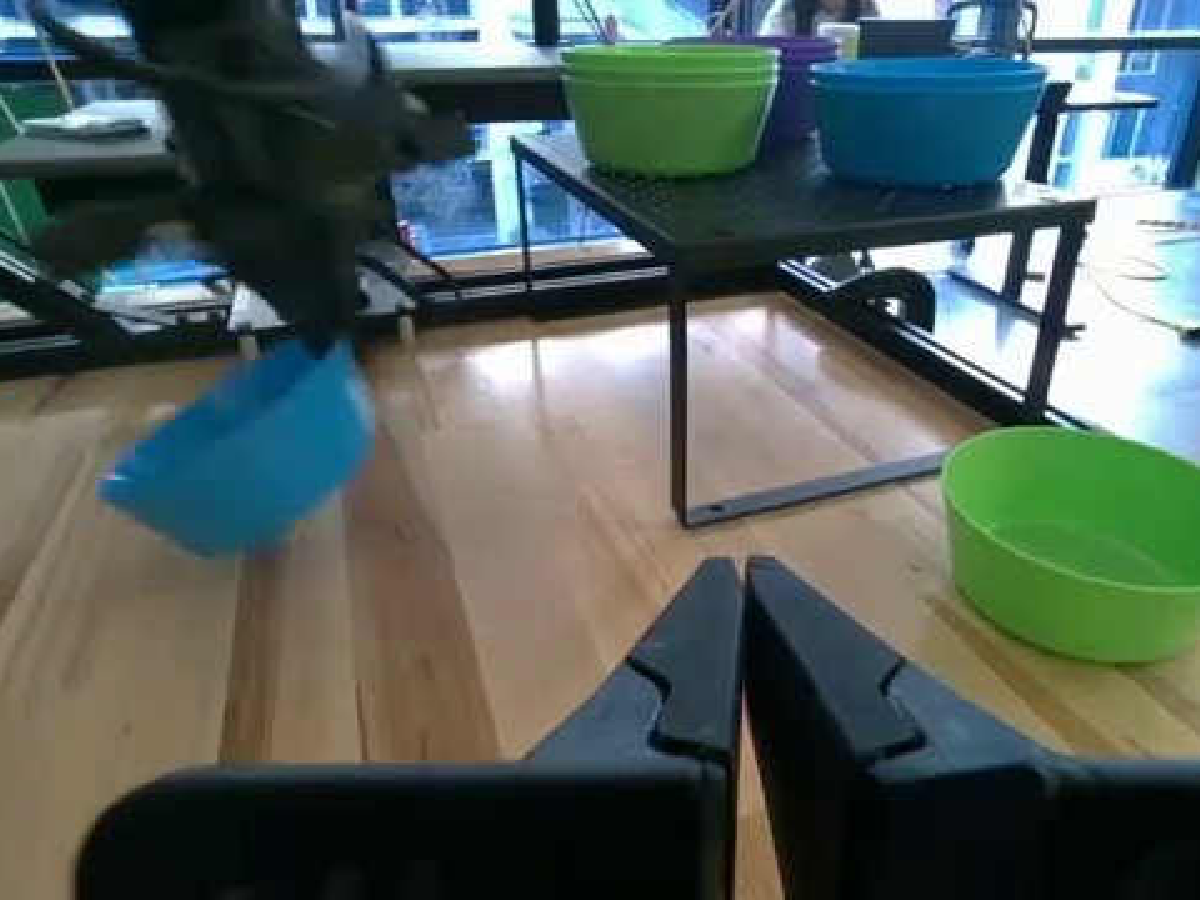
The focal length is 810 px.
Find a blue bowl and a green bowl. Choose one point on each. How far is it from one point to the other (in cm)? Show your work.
Blue bowl: at (236, 471), depth ~ 31.4 cm
Green bowl: at (1108, 541), depth ~ 36.8 cm
Offset in the image plane ~ 37.1 cm
Depth offset = 36.8 - 31.4 = 5.4 cm
Distance = sqrt(offset in the image plane**2 + depth offset**2) = sqrt(37.1**2 + 5.4**2) = 37.5 cm
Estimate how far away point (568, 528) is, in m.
0.389
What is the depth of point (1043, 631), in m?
0.305
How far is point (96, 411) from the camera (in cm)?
50.0
